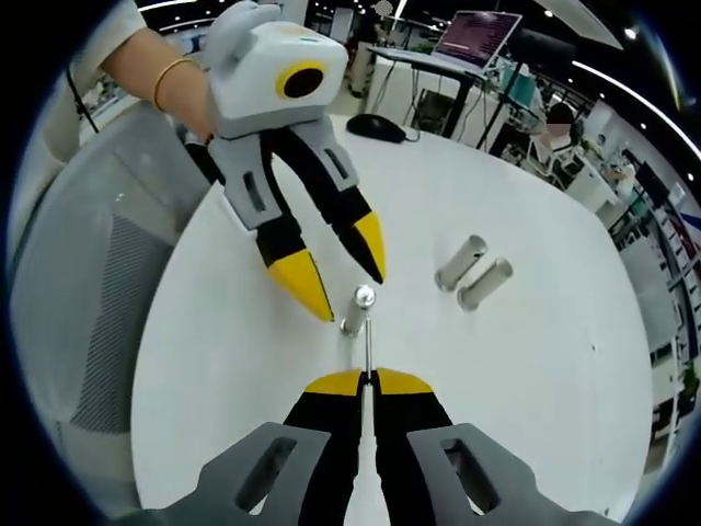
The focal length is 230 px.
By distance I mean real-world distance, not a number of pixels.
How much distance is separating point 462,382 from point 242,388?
18.3 centimetres

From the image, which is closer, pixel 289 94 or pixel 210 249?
pixel 289 94

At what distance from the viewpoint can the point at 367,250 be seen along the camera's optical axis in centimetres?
15.5

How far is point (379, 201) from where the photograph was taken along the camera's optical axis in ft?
0.92

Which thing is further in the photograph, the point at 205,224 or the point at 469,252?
the point at 205,224

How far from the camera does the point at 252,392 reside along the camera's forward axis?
14.3 centimetres

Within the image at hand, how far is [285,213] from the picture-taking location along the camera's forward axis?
124mm

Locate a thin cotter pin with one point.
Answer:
(368, 339)

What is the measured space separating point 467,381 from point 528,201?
41.0 cm

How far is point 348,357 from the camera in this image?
173mm

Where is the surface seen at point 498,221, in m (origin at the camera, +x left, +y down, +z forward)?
(-0.212, -0.071, 0.310)

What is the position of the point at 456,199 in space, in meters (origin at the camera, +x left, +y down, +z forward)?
(-0.140, -0.100, 0.314)

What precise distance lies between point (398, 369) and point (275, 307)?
11.4cm

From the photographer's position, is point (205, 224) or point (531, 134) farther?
point (531, 134)

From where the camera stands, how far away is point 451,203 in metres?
0.31

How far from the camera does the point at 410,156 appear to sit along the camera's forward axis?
362mm

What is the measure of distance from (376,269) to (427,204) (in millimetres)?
177

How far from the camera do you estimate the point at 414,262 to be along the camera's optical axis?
236 millimetres
